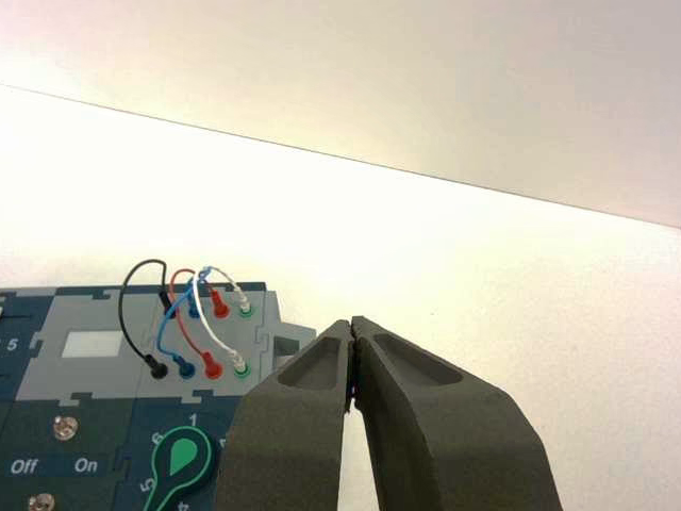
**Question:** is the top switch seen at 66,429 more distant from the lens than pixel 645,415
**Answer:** no

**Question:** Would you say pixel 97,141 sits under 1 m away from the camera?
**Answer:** yes

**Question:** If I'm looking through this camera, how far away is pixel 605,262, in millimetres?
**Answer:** 543

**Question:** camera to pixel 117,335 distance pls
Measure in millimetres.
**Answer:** 387

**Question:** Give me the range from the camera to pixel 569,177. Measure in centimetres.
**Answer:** 57.1

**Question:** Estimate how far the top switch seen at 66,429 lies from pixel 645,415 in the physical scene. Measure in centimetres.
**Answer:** 50.8

